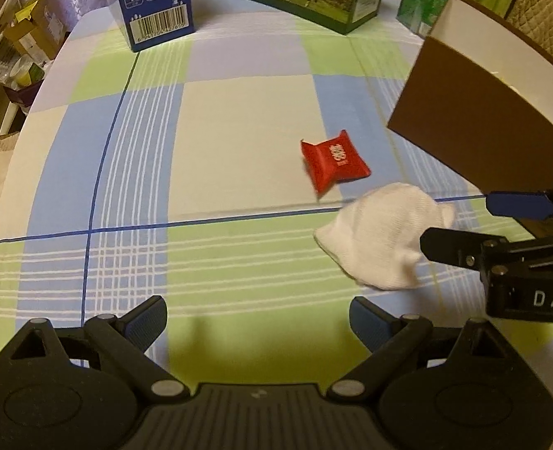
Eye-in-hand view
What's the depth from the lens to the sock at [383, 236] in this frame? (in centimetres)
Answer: It's 21.2 cm away.
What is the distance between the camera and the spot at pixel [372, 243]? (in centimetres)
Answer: The camera is 21.4 cm from the spot at pixel [372, 243].
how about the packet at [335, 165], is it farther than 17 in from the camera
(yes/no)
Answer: No.
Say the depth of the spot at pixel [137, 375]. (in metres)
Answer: About 0.062 m from the camera.
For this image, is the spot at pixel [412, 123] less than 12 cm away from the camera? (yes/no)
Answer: No.
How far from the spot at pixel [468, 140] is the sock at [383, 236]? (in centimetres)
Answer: 14.1 cm
